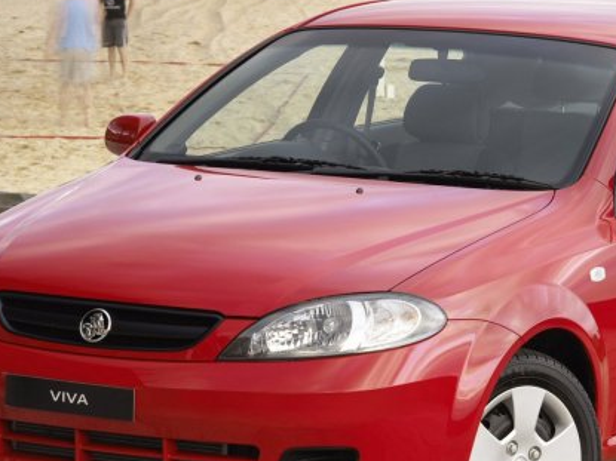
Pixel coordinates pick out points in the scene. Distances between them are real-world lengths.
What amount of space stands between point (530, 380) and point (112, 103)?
65.0 ft

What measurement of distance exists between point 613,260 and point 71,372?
5.13 feet

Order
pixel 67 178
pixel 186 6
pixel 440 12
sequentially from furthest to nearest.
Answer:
pixel 186 6 → pixel 67 178 → pixel 440 12

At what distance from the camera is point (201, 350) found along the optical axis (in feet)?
16.4

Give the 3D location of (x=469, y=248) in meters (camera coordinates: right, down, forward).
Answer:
(0.42, 0.05, 5.28)

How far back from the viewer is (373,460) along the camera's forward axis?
5.02 m

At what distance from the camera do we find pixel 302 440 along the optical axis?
16.4 feet

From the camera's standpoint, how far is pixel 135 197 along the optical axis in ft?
19.0

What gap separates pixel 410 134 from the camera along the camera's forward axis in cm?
612

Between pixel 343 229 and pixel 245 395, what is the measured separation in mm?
616

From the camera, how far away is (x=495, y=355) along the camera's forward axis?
16.9ft

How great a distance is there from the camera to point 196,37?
34.4m

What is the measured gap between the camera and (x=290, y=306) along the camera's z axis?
501cm

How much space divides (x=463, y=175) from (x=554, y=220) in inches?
15.1

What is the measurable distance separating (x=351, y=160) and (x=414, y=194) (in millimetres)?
420

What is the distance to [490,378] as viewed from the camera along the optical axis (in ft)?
16.8

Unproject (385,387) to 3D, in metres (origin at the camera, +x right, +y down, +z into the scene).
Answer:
(0.19, 0.38, 4.97)

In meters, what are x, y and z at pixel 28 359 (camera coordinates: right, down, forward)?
(-0.70, 0.32, 5.18)

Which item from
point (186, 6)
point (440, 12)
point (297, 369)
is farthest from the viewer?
point (186, 6)

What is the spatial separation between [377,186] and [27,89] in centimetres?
2080

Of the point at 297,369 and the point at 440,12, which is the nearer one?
the point at 297,369

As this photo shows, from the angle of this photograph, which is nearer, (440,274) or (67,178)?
(440,274)

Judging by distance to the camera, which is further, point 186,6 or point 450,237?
point 186,6
